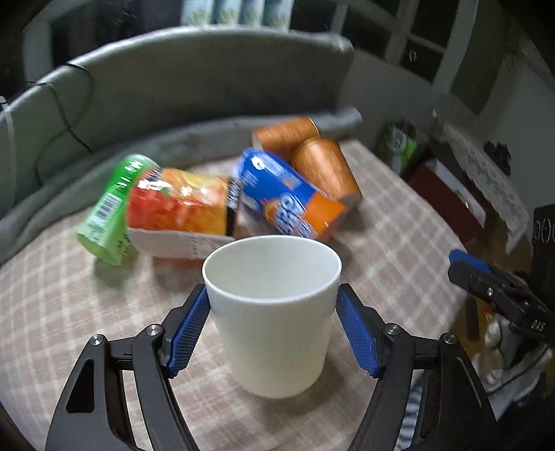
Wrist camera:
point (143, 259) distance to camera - 195 mm
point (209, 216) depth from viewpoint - 154 mm
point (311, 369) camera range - 109 mm
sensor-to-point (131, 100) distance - 199 mm
